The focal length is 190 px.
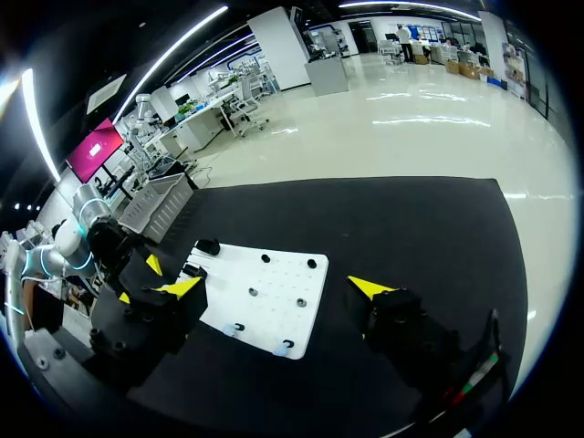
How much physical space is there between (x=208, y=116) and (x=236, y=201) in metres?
4.09

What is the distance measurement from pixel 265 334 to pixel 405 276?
209 millimetres

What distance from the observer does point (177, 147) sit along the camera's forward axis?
4033 mm

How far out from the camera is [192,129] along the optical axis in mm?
3385

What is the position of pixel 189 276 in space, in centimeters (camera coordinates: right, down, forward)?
(-18.9, 13.1, 35.0)

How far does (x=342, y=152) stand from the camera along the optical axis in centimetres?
178.7

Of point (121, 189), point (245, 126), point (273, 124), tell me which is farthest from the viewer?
point (245, 126)

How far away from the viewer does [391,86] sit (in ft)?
8.78

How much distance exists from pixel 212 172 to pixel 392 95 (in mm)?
3174

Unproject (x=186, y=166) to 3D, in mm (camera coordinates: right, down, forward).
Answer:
(-1644, -813, 3009)

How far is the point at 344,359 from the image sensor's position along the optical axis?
176mm

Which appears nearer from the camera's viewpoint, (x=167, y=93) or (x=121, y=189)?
(x=121, y=189)

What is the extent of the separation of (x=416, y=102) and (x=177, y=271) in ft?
10.83

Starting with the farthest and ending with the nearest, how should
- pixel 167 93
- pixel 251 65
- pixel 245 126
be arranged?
pixel 167 93
pixel 251 65
pixel 245 126

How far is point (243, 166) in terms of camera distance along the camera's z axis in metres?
2.34

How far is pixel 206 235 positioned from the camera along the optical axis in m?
0.42

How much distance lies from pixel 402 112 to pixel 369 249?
2.62 metres

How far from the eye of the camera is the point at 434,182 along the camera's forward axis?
28.5 centimetres

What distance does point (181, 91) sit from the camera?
16.726 ft

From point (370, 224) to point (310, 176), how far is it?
1.49 meters

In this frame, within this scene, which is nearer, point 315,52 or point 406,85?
point 406,85

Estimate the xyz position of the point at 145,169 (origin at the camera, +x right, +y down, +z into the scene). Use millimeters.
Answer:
(-2214, -718, 2529)

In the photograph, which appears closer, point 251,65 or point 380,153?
point 380,153
